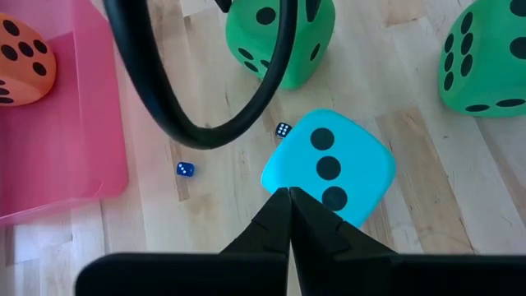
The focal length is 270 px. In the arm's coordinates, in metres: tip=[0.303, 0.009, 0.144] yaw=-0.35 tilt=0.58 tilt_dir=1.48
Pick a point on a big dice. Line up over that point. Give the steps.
Big dice: pixel (28, 62)
Going straight down, the gripper lands at: (303, 203)
Error right in the image ≈ -0.307 m
Error up in the image ≈ 0.159 m
Image right, in the arm's axes = (cos(yaw), sin(yaw)) = (cos(-0.35), sin(-0.35)) = (0.939, -0.343)
Image up, in the arm's axes = (-sin(yaw), cos(yaw)) = (0.343, 0.939)
Move = error right · image right + error up · image up = -0.307 · (0.939, -0.343) + 0.159 · (0.343, 0.939) = (-0.234, 0.255) m
Goal = tip + move = (0.303, 0.009) + (-0.234, 0.255) = (0.069, 0.264) m
Length of the move = √((-0.234)² + 0.255²) = 0.346 m
Already lined up (within 0.02 m)? 0.346 ≥ 0.02, so no
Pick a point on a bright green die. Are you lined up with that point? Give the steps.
Bright green die: pixel (252, 20)
Going straight down, the gripper lands at: (303, 203)
Error right in the image ≈ -0.034 m
Error up in the image ≈ 0.149 m
Image right, in the arm's axes = (cos(yaw), sin(yaw)) = (cos(-0.35), sin(-0.35)) = (0.939, -0.343)
Image up, in the arm's axes = (-sin(yaw), cos(yaw)) = (0.343, 0.939)
Move = error right · image right + error up · image up = -0.034 · (0.939, -0.343) + 0.149 · (0.343, 0.939) = (0.019, 0.152) m
Goal = tip + move = (0.303, 0.009) + (0.019, 0.152) = (0.322, 0.161) m
Length of the move = √(0.019² + 0.152²) = 0.153 m
Lined up (within 0.02 m)? 0.153 ≥ 0.02, so no
